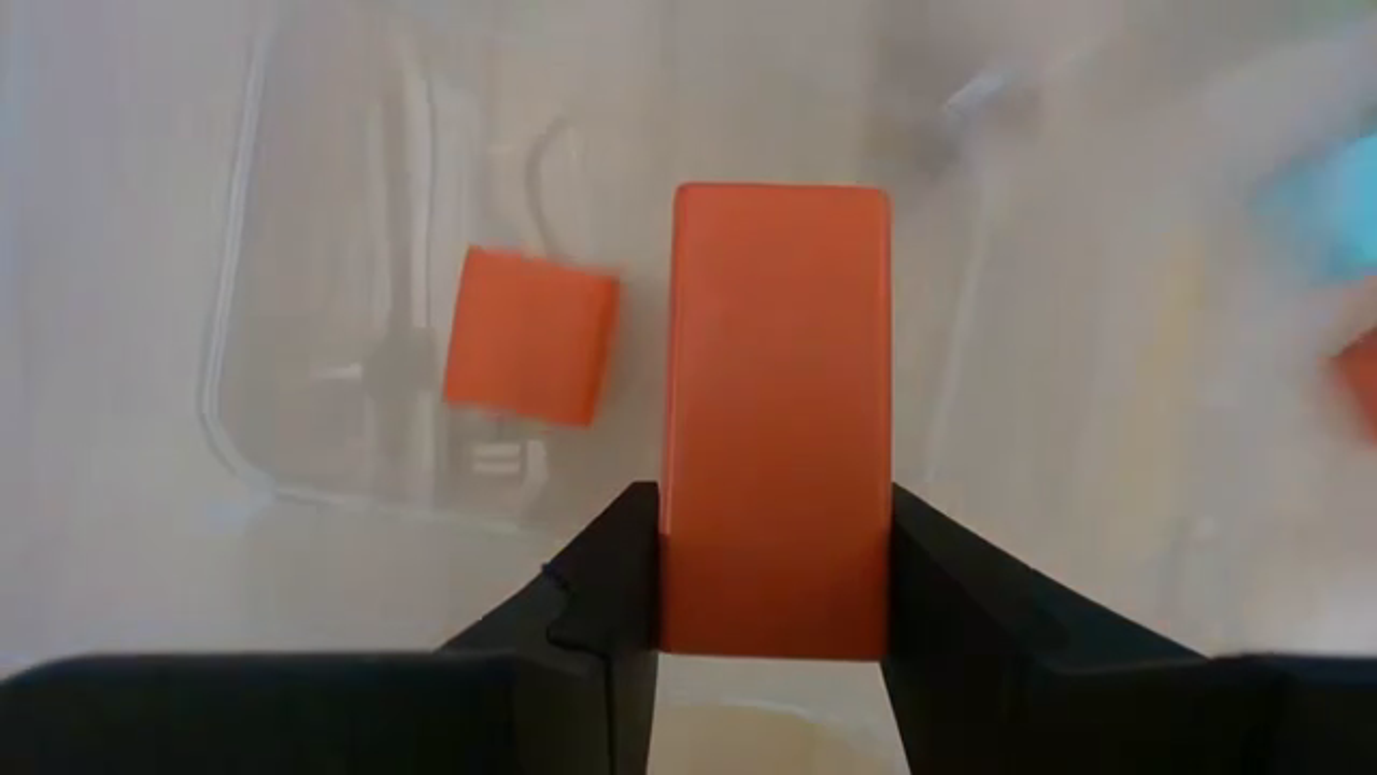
Teleop here, how wide is the block at x=538, y=304 so I can set the jaws? 2.9cm.
